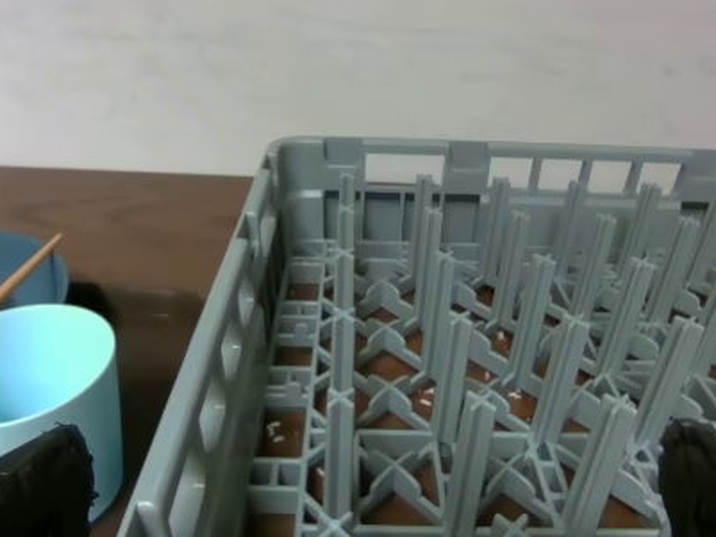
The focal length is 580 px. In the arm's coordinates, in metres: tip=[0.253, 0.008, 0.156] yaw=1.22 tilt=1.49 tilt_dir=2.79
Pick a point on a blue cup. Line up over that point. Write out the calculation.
Blue cup: at (11, 398)
Spot straight below the gripper: below the image
Offset right in the image ≈ -0.160 m
Offset up in the image ≈ 0.133 m
Image right, in the arm's axes = (cos(yaw), sin(yaw)) = (cos(1.22), sin(1.22)) = (0.344, 0.939)
Image up, in the arm's axes = (-sin(yaw), cos(yaw)) = (-0.939, 0.344)
Move = offset right × image right + offset up × image up = -0.160 × (0.344, 0.939) + 0.133 × (-0.939, 0.344) = (-0.180, -0.104) m
New position = tip + move = (0.253, 0.008) + (-0.180, -0.104) = (0.073, -0.096) m
Distance to move = √((-0.180)² + (-0.104)²) = 0.208 m
Already lined up (within 0.02 m)? 0.208 ≥ 0.02, so no
